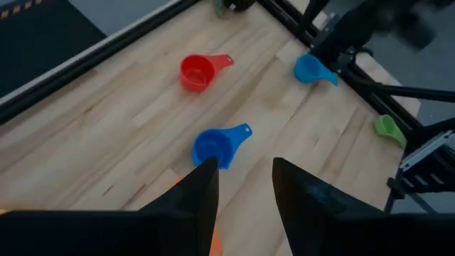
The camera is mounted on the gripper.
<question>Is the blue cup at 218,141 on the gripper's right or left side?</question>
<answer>Left.</answer>
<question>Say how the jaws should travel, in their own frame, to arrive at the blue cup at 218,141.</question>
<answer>33 millimeters to the left, then 128 millimeters down, then 341 millimeters forward.</answer>
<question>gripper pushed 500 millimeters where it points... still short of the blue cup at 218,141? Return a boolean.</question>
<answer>False</answer>
